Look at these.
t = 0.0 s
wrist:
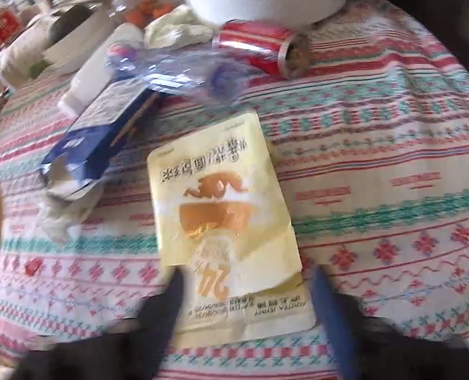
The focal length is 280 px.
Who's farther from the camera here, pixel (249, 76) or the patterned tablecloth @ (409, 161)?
Pixel (249, 76).
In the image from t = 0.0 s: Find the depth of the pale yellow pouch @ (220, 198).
19.4 cm.
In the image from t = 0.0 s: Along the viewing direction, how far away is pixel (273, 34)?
22.7 cm.
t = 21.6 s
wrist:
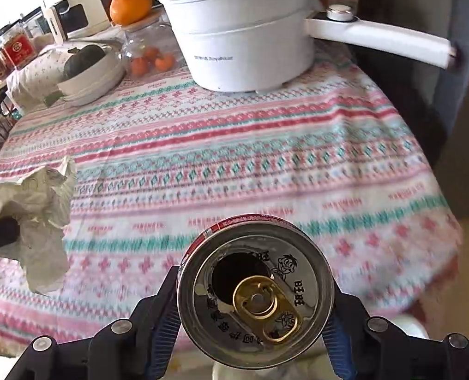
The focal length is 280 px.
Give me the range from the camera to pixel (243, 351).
8.7 cm.
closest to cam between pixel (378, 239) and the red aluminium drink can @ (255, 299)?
The red aluminium drink can @ (255, 299).
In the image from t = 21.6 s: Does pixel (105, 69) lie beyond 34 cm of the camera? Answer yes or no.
Yes.
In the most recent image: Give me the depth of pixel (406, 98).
46.2 cm.
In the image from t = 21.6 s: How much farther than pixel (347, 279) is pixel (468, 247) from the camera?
24.5 cm.
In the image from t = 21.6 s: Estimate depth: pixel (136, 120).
45.2 cm.
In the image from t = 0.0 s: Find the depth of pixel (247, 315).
16.8 cm.
